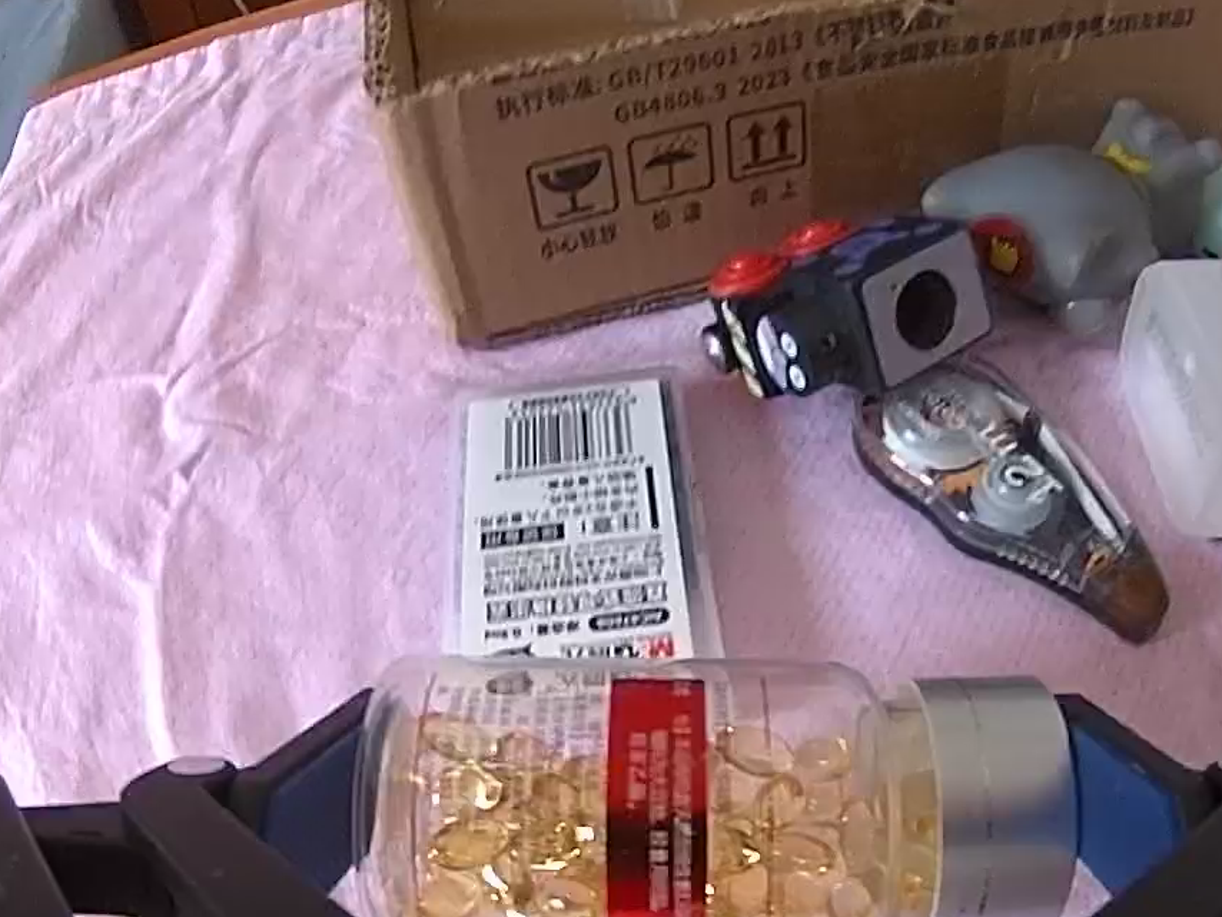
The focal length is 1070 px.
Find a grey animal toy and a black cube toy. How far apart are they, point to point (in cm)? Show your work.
Grey animal toy: at (1066, 223), depth ≈ 23.8 cm
Black cube toy: at (860, 308), depth ≈ 21.9 cm
Difference across the image ≈ 5.7 cm
Depth difference = 23.8 − 21.9 = 1.9 cm
Total distance = √(difference across the image² + depth difference²) = √(5.7² + 1.9²) = 6.0 cm
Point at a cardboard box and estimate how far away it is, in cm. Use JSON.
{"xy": [581, 165], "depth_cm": 24.0}
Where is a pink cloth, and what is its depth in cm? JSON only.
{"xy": [183, 481], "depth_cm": 24.5}
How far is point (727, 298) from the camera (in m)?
0.236
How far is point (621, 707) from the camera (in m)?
0.126
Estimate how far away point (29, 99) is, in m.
0.601
